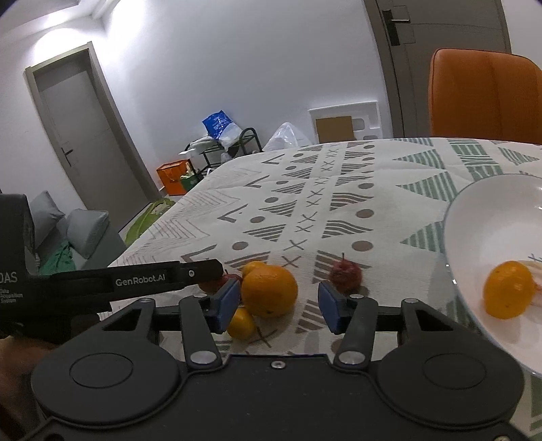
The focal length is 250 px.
| pixel x=146, y=163 vs pixel x=171, y=33 nearer | pixel x=171, y=33 |
| pixel x=128, y=312/pixel x=299, y=180 closer to camera | pixel x=128, y=312 |
| distance from pixel x=299, y=180 to pixel x=139, y=155 (feet) | 9 |
